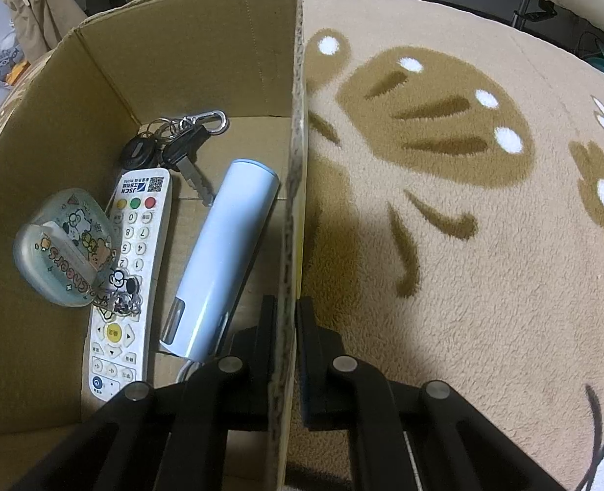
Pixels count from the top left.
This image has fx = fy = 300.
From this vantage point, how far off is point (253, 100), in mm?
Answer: 190 millimeters.
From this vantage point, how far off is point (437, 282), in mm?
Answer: 160 millimeters.
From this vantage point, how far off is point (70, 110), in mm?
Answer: 132 millimeters.
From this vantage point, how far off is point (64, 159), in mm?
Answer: 136 millimeters.
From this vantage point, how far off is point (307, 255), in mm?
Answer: 171 millimeters.
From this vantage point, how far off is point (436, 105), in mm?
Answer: 204 millimeters.
